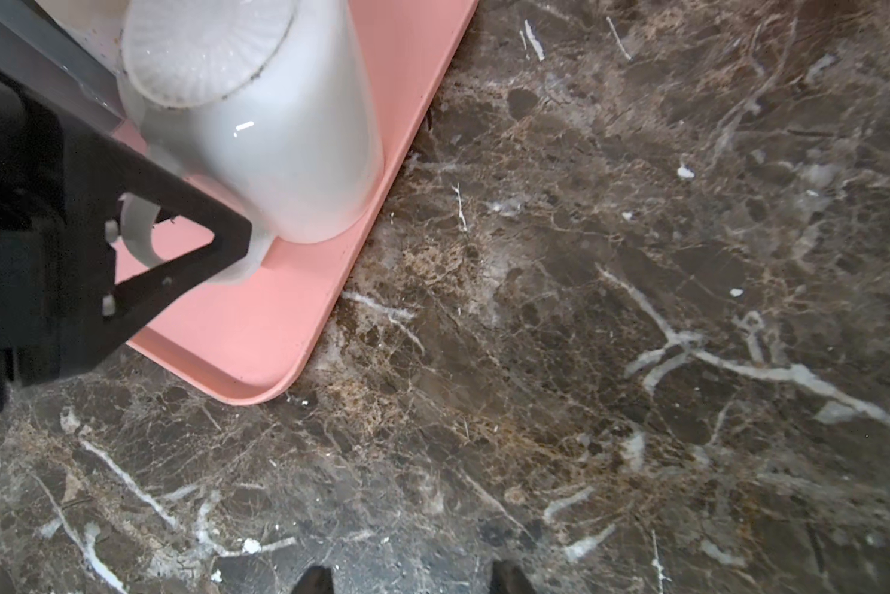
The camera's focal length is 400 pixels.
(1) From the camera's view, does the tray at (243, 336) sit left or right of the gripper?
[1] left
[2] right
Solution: 1
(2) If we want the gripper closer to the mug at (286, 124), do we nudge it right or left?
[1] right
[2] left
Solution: 2
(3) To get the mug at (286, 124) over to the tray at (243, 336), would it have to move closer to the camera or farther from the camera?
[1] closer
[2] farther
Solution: 2
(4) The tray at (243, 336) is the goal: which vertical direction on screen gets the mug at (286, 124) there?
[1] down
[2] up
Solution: 1
